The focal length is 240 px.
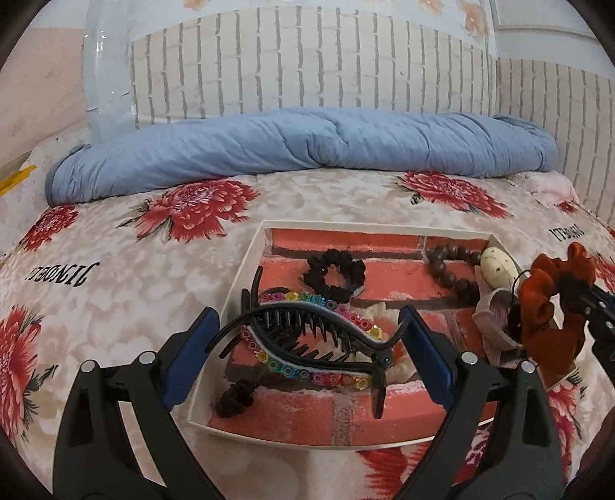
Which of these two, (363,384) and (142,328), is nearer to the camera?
(363,384)

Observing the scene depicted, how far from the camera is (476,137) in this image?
56.5 cm

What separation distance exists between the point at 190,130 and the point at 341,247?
0.528 meters

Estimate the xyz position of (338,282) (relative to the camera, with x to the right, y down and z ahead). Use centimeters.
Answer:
(3.3, 3.9, 24.3)

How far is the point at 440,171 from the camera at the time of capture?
58.2cm

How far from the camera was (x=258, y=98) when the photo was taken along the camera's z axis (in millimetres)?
802

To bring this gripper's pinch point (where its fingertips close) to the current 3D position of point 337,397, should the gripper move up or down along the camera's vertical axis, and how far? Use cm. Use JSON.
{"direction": "down", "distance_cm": 7.5}

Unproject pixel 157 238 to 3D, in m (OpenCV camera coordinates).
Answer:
(-0.231, -0.011, 0.315)

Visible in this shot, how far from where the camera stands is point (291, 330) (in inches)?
4.06

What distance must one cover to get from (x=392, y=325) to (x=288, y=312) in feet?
0.350

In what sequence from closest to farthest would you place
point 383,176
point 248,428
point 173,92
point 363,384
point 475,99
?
point 363,384 → point 248,428 → point 383,176 → point 173,92 → point 475,99

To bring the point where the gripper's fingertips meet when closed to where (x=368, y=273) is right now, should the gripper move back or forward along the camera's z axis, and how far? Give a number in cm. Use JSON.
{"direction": "forward", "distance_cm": 12.6}

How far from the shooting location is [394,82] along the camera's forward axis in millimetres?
805

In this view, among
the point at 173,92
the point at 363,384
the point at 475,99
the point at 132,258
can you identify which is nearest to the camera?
the point at 363,384

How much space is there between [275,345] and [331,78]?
1001 mm

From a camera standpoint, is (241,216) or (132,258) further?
(241,216)

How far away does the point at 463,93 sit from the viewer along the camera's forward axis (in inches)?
32.35

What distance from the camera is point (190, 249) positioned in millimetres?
298

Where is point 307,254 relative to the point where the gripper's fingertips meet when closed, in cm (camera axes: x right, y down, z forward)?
(0.0, -2.3, 15.5)

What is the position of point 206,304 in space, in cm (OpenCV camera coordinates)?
(-10.0, 5.8, 21.6)

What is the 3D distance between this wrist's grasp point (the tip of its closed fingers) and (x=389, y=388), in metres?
0.097

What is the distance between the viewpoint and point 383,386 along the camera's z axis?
0.086 m

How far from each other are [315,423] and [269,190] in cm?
42.1

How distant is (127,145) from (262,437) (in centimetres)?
73.4

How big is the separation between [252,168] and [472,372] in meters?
0.562

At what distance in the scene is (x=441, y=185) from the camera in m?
0.505

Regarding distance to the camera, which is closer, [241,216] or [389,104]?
[241,216]
